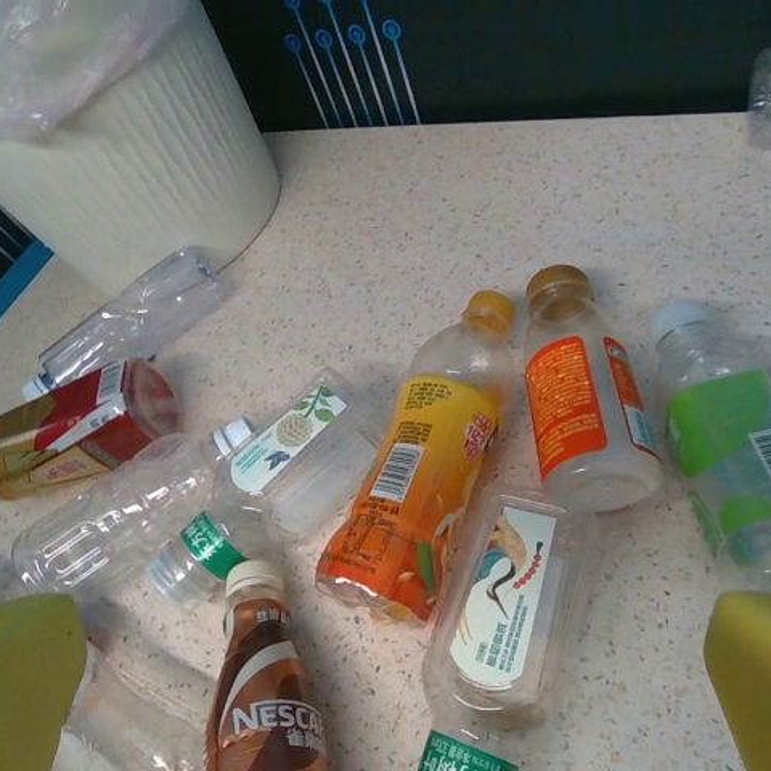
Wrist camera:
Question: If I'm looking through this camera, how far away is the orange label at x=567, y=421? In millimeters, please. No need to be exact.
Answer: 308 millimeters

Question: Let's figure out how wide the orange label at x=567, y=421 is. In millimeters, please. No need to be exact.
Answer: 35 millimeters

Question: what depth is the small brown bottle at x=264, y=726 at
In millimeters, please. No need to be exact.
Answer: 277 millimeters

